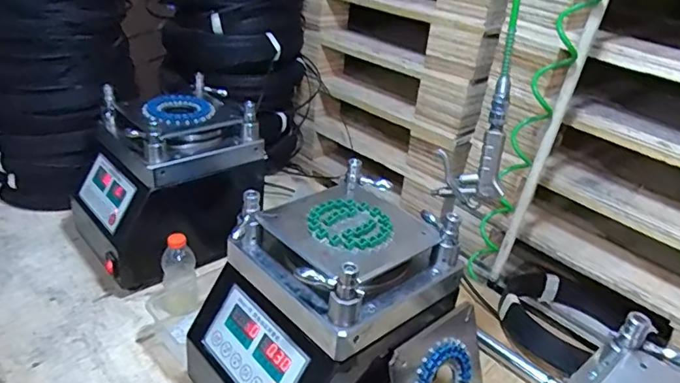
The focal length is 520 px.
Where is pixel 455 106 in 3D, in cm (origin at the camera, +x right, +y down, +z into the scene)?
(24.4, -17.9, 109.2)

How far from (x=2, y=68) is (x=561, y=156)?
3.399 feet

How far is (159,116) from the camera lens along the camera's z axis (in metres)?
0.857

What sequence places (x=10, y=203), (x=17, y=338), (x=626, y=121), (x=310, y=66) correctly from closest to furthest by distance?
(x=17, y=338) → (x=626, y=121) → (x=10, y=203) → (x=310, y=66)

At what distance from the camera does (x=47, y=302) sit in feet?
2.776

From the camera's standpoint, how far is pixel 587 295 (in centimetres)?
100.8

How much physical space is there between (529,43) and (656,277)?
47.2cm

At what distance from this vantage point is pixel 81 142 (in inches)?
39.88

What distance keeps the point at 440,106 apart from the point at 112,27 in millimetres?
690

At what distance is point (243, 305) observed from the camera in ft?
2.081

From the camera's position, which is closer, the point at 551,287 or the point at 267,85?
the point at 551,287

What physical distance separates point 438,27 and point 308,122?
0.507 meters

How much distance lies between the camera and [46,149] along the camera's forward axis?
99.0cm

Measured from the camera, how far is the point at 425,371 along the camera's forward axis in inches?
25.32

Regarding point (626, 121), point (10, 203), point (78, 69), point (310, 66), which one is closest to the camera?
point (626, 121)

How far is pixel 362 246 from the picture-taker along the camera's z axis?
594 millimetres

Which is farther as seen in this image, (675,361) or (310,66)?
(310,66)

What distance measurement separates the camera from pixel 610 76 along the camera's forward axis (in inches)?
42.09

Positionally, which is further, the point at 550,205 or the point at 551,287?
the point at 550,205

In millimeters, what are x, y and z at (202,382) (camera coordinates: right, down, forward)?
(-194, 270, 728)

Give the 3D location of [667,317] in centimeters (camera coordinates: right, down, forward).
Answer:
(55.1, 21.2, 86.6)

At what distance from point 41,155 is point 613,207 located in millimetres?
1052

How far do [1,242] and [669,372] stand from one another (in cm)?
105.2
